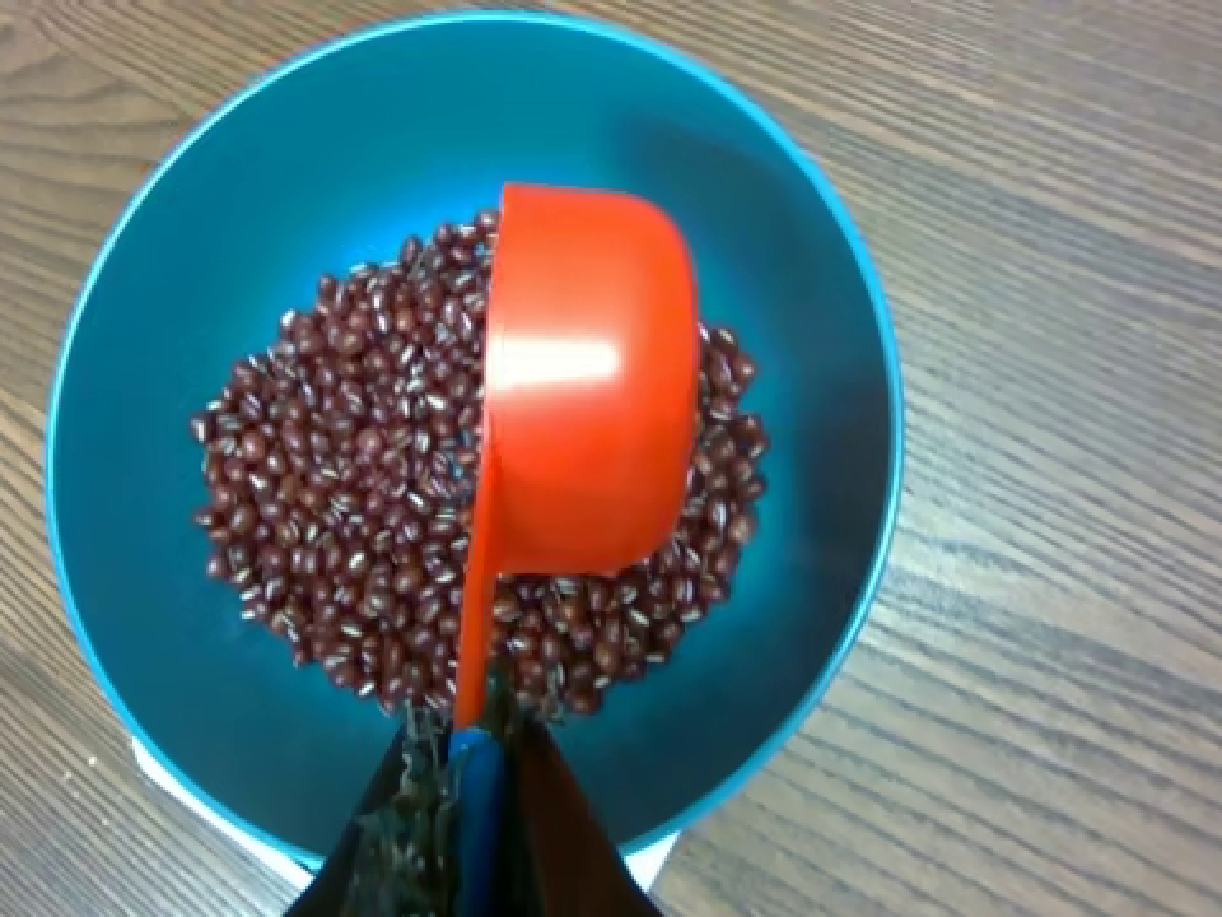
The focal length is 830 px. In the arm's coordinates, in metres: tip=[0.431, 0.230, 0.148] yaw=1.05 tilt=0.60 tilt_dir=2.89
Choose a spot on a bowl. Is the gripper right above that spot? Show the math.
Bowl: pixel (444, 105)
Spot straight below the gripper: (577, 664)
Gap right in the picture: about -0.027 m
Gap up in the picture: about 0.125 m
Picture right, in the arm's axes = (cos(yaw), sin(yaw)) = (cos(1.05), sin(1.05)) = (0.498, 0.867)
Picture up, in the arm's axes = (-sin(yaw), cos(yaw)) = (-0.867, 0.498)
Move = gap right * picture right + gap up * picture up = -0.027 * (0.498, 0.867) + 0.125 * (-0.867, 0.498) = (-0.122, 0.039) m
Goal = tip + move = (0.431, 0.230) + (-0.122, 0.039) = (0.309, 0.269) m
Distance to move = sqrt((-0.122)^2 + 0.039^2) = 0.128 m
Lined up (within 0.02 m)? 0.128 >= 0.02, so no
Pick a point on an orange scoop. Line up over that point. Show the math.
Orange scoop: pixel (591, 304)
Spot straight below the gripper: (577, 664)
Gap right in the picture: about 0.010 m
Gap up in the picture: about 0.057 m
Picture right, in the arm's axes = (cos(yaw), sin(yaw)) = (cos(1.05), sin(1.05)) = (0.498, 0.867)
Picture up, in the arm's axes = (-sin(yaw), cos(yaw)) = (-0.867, 0.498)
Move = gap right * picture right + gap up * picture up = 0.010 * (0.498, 0.867) + 0.057 * (-0.867, 0.498) = (-0.044, 0.037) m
Goal = tip + move = (0.431, 0.230) + (-0.044, 0.037) = (0.387, 0.267) m
Distance to move = sqrt((-0.044)^2 + 0.037^2) = 0.057 m
Lined up before moving (within 0.02 m)? 0.057 >= 0.02, so no
